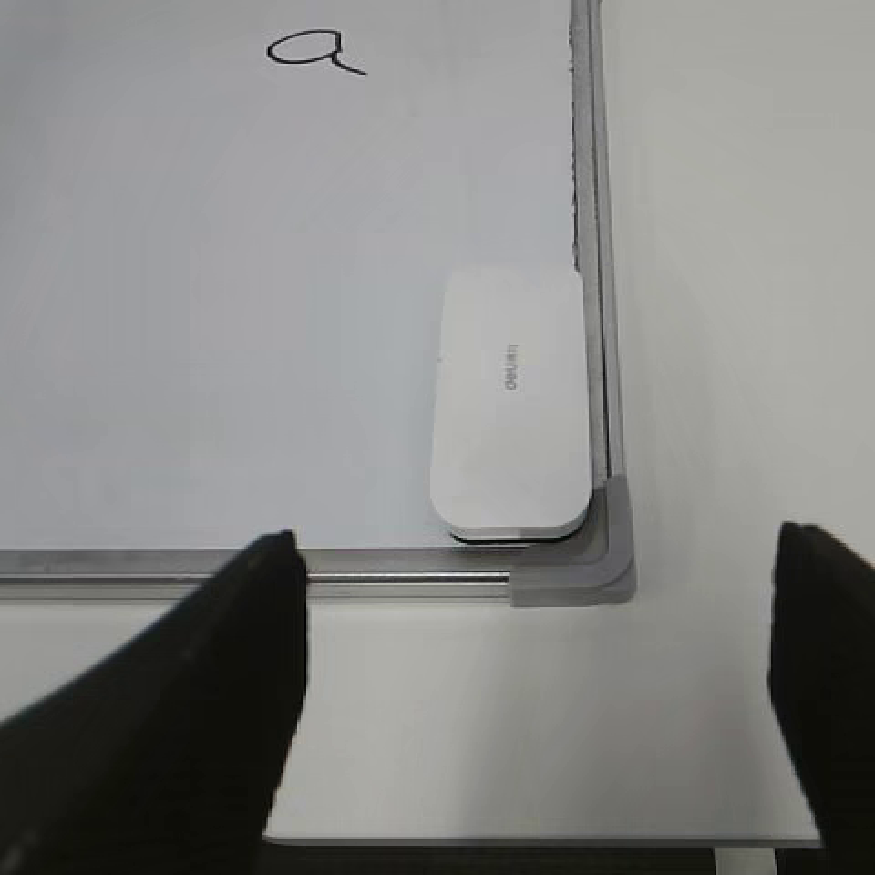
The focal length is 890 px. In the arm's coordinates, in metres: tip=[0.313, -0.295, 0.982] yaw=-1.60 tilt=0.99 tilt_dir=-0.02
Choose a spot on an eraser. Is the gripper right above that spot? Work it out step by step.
Eraser: pixel (507, 403)
Going straight down, the gripper lands at: (532, 815)
Gap right in the picture ≈ -0.008 m
Gap up in the picture ≈ 0.142 m
Picture right, in the arm's axes = (cos(yaw), sin(yaw)) = (cos(-1.60), sin(-1.60)) = (-0.029, -1.000)
Picture up, in the arm's axes = (-sin(yaw), cos(yaw)) = (1.000, -0.029)
Move = gap right * picture right + gap up * picture up = -0.008 * (-0.029, -1.000) + 0.142 * (1.000, -0.029) = (0.142, 0.004) m
New position = tip + move = (0.313, -0.295) + (0.142, 0.004) = (0.455, -0.291) m
Distance to move = sqrt(0.142^2 + 0.004^2) = 0.142 m
Lined up (within 0.02 m)? 0.142 >= 0.02, so no
